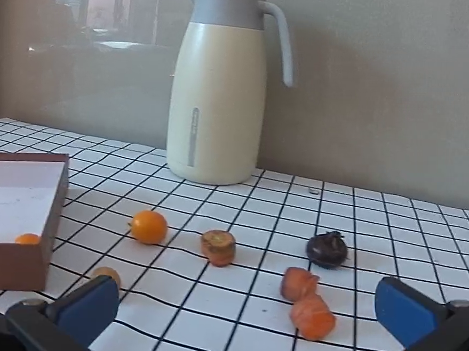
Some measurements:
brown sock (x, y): no brown sock visible
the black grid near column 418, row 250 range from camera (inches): 17.8
